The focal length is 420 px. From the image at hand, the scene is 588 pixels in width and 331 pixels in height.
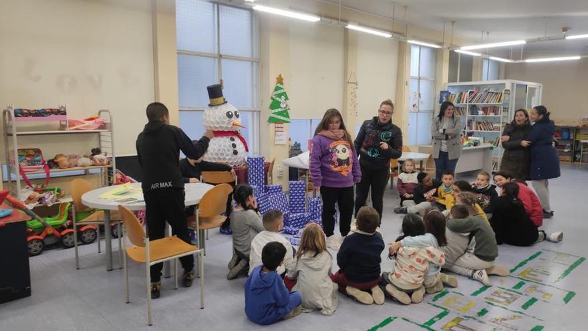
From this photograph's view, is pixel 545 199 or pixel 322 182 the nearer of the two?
pixel 322 182

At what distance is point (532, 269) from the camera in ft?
12.4

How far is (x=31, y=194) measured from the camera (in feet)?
14.1

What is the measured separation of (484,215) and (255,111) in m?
4.27

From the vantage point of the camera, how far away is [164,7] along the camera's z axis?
18.1ft

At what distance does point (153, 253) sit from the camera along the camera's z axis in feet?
9.29

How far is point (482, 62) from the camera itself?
12336 mm

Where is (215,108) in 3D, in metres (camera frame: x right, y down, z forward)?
(-0.85, -0.62, 4.55)

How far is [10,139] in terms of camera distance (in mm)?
4512

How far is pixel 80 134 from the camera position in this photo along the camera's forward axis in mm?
4988

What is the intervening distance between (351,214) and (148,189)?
203 centimetres

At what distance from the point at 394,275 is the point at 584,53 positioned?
42.9ft

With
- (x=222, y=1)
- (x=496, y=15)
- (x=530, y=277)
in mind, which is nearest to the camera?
(x=530, y=277)

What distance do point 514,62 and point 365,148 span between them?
10368 millimetres

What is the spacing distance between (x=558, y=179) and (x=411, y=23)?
4.66 m

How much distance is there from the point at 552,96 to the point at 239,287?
13.3 metres

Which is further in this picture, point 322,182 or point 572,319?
point 322,182

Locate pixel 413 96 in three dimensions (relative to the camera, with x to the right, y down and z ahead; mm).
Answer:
(2901, -1674, 10164)

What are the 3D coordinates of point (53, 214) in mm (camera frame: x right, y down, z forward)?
(-2571, 521, 4461)

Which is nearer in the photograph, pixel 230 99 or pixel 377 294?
pixel 377 294

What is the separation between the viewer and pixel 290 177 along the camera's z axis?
24.1 ft

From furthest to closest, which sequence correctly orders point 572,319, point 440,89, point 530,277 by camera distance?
1. point 440,89
2. point 530,277
3. point 572,319

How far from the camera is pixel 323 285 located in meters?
2.89
